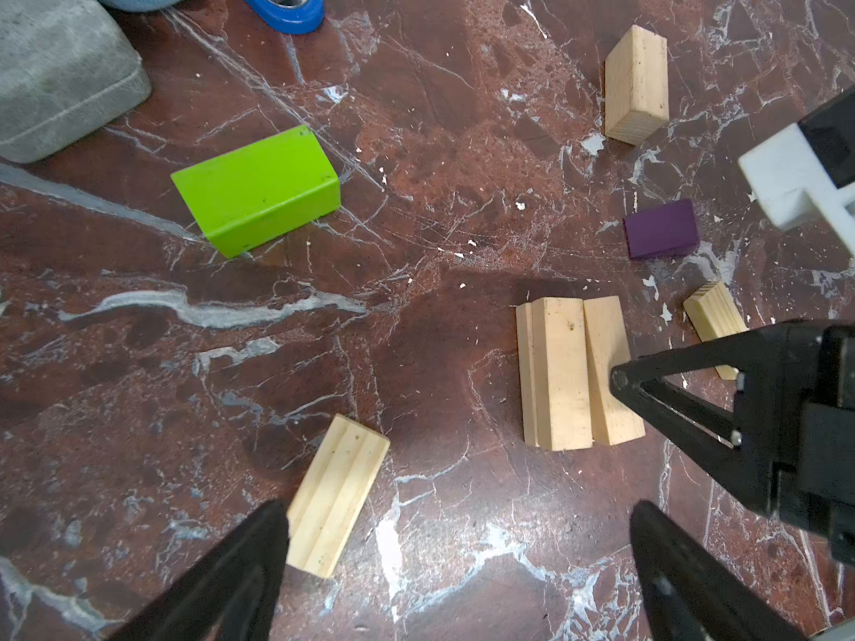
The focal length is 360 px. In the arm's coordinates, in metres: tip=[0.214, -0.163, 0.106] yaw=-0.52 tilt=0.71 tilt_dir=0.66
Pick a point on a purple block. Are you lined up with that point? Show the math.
Purple block: pixel (661, 228)
Where the gripper would land if lowered vertically: (398, 458)
Gap right in the picture ≈ 0.170 m
Gap up in the picture ≈ 0.132 m
Picture right, in the arm's axes = (cos(yaw), sin(yaw)) = (cos(-0.52), sin(-0.52)) = (0.868, -0.497)
Picture up, in the arm's axes = (-sin(yaw), cos(yaw)) = (0.497, 0.868)
Move = gap right × picture right + gap up × picture up = 0.170 × (0.868, -0.497) + 0.132 × (0.497, 0.868) = (0.213, 0.030) m
Goal = tip + move = (0.214, -0.163) + (0.213, 0.030) = (0.427, -0.133) m
Length of the move = √(0.213² + 0.030²) = 0.215 m
Lined up (within 0.02 m)? 0.215 ≥ 0.02, so no
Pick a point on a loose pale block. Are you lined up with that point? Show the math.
Loose pale block: pixel (334, 494)
Where the gripper would land if lowered vertically: (398, 458)
Gap right in the picture ≈ -0.031 m
Gap up in the picture ≈ -0.011 m
Picture right, in the arm's axes = (cos(yaw), sin(yaw)) = (cos(-0.52), sin(-0.52)) = (0.868, -0.497)
Picture up, in the arm's axes = (-sin(yaw), cos(yaw)) = (0.497, 0.868)
Move = gap right × picture right + gap up × picture up = -0.031 × (0.868, -0.497) + (-0.011) × (0.497, 0.868) = (-0.032, 0.006) m
Goal = tip + move = (0.214, -0.163) + (-0.032, 0.006) = (0.182, -0.157) m
Length of the move = √((-0.032)² + 0.006²) = 0.033 m
Lined up (within 0.02 m)? 0.033 ≥ 0.02, so no
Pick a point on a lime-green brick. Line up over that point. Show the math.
Lime-green brick: pixel (256, 188)
Where the gripper would land if lowered vertically: (398, 458)
Gap right in the picture ≈ -0.070 m
Gap up in the picture ≈ 0.114 m
Picture right, in the arm's axes = (cos(yaw), sin(yaw)) = (cos(-0.52), sin(-0.52)) = (0.868, -0.497)
Picture up, in the arm's axes = (-sin(yaw), cos(yaw)) = (0.497, 0.868)
Move = gap right × picture right + gap up × picture up = -0.070 × (0.868, -0.497) + 0.114 × (0.497, 0.868) = (-0.004, 0.134) m
Goal = tip + move = (0.214, -0.163) + (-0.004, 0.134) = (0.210, -0.029) m
Length of the move = √((-0.004)² + 0.134²) = 0.134 m
Lined up to begin with (within 0.02 m)? 0.134 ≥ 0.02, so no
